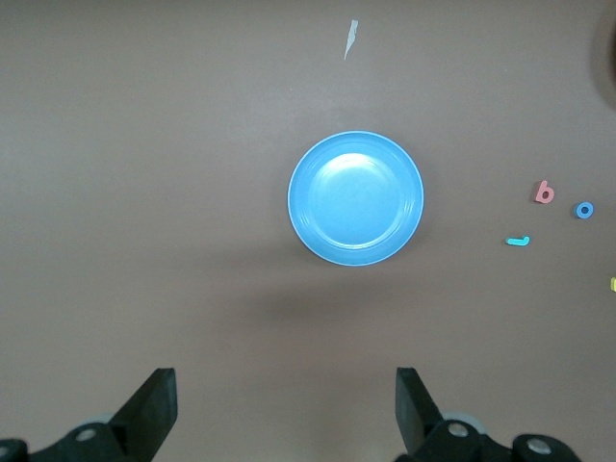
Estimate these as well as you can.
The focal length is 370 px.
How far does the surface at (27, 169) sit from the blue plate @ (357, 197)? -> 50.6cm
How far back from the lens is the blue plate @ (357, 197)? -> 55.9cm
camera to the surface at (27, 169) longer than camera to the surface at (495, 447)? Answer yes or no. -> Yes
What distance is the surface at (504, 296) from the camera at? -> 58.8cm
